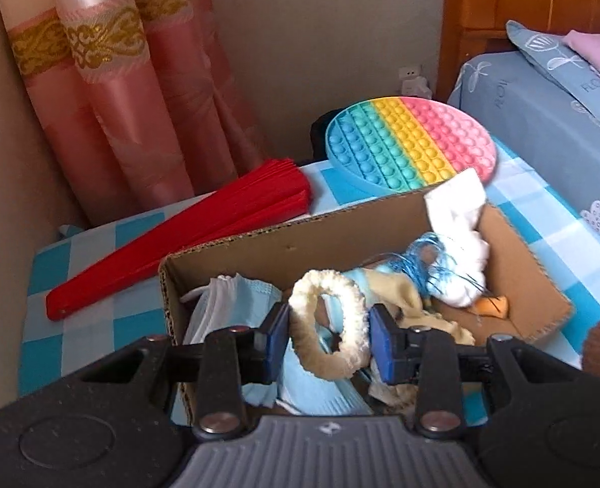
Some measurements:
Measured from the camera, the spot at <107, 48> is 288 mm away.
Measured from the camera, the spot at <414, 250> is 255 mm away.
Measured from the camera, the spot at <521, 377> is 69 mm away.
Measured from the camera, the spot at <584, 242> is 291 mm away.
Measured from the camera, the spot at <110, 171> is 460 mm away.
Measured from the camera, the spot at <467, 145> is 390 mm away.
